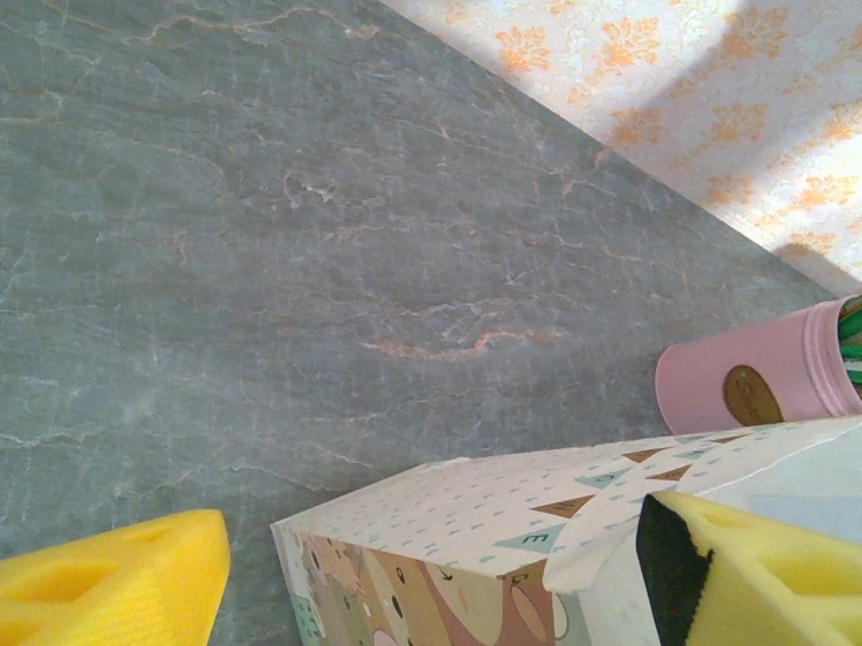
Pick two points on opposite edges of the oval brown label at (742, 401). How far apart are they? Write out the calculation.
Physical size ≈ 3.7 cm
Opposite edges: (727, 409), (770, 388)
Size in pixels = sqrt((770 - 727)^2 + (409 - 388)^2) = 48 px
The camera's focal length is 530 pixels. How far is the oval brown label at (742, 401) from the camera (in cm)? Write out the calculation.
Depth = focal length * physical size / size in pixels = 530 * 3.7 / 48 = 40.9 cm
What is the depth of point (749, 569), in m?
0.063
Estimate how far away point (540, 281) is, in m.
0.465
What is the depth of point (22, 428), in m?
0.272
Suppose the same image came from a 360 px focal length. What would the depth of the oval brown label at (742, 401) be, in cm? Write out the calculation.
Depth = focal length * physical size / size in pixels = 360 * 3.7 / 48 = 27.8 cm
